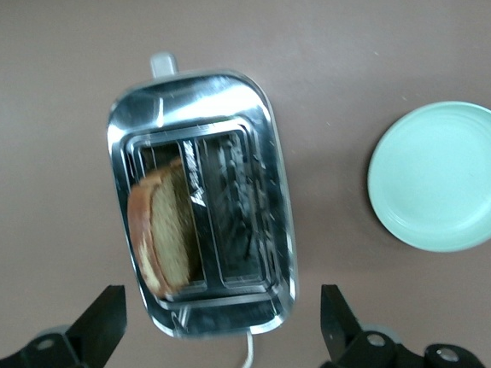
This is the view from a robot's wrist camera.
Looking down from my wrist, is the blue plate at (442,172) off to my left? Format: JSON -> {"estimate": false}
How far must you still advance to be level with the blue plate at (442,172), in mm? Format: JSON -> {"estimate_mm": 285}
